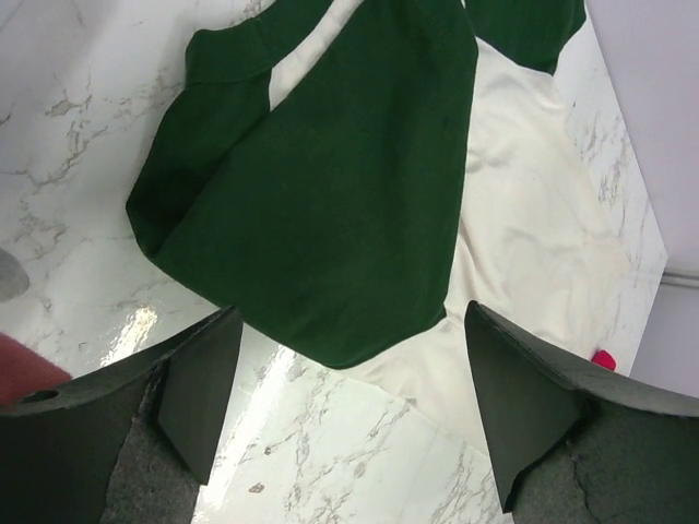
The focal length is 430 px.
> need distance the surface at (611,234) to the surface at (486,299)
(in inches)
13 inches
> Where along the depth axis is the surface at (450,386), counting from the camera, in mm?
398 millimetres
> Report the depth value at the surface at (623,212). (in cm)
63 centimetres
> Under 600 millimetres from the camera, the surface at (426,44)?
Yes
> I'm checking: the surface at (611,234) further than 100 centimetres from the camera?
No
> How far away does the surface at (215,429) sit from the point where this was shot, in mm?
123 millimetres
